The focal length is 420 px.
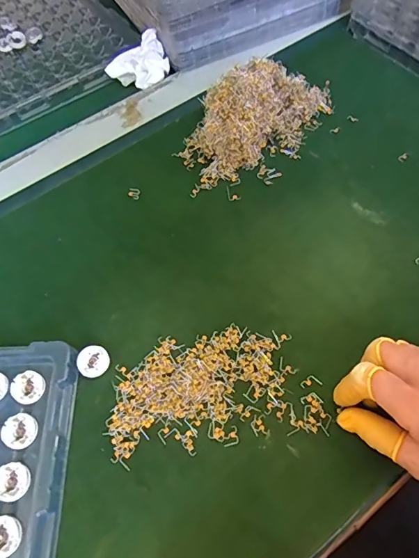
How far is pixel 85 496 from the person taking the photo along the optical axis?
282 millimetres

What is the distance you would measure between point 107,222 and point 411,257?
0.27m

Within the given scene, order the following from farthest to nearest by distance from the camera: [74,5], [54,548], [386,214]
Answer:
[74,5] → [386,214] → [54,548]

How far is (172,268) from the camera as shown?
36.8 centimetres

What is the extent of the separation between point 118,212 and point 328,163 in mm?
210

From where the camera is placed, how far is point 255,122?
405 millimetres

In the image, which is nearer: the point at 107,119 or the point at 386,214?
the point at 386,214

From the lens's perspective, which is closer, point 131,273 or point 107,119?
point 131,273

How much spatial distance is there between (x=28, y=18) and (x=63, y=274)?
17.36 inches

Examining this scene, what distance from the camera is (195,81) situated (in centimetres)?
50.3

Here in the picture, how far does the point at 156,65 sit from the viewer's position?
0.49 m

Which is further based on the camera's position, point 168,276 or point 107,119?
point 107,119

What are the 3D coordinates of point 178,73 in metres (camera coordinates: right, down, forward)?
(-0.036, -0.241, 0.498)

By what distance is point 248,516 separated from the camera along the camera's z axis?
272 millimetres

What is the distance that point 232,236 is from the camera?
377mm

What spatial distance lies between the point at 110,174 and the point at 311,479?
12.67 inches

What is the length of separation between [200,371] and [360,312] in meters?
0.14

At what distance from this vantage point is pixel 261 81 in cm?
41.1

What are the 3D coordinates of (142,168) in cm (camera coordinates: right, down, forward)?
(-6.7, -11.0, 42.2)

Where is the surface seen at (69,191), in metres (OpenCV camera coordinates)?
(-0.137, -0.085, 0.414)

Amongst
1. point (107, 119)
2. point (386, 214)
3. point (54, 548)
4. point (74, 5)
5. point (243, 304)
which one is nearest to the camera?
point (54, 548)

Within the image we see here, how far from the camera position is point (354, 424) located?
0.933 ft

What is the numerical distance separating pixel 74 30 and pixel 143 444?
1.777 feet
